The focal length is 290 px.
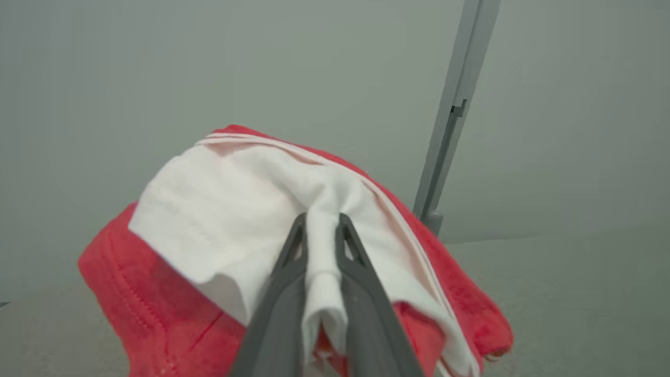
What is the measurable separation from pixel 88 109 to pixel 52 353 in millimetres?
319

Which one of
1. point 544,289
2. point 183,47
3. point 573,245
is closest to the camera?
point 544,289

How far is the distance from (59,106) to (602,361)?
696 mm

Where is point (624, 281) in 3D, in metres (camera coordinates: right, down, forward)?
(0.386, 0.124, 0.376)

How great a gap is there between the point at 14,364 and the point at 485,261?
49.5 centimetres

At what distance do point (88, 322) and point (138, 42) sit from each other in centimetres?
33.4

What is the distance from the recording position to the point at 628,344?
0.277 meters

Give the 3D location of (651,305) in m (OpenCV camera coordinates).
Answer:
(0.383, 0.141, 0.335)

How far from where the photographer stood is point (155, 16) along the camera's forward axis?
361mm

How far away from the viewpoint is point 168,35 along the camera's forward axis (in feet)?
1.228

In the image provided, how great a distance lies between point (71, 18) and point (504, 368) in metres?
0.598

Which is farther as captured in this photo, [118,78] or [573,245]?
[573,245]

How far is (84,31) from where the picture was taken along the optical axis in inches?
13.84

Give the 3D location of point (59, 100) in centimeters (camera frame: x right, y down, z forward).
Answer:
(-37.4, -12.0, 38.2)

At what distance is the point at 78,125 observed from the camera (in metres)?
0.402

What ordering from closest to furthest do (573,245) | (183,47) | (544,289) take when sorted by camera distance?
(544,289) < (183,47) < (573,245)

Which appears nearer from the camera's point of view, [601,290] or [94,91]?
[601,290]

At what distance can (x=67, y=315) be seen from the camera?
260 millimetres

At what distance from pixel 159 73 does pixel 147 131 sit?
0.087 m

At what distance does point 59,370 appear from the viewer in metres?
0.210

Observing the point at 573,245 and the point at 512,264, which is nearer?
the point at 512,264

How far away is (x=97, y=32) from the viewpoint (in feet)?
1.164

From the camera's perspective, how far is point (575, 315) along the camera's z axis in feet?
1.006
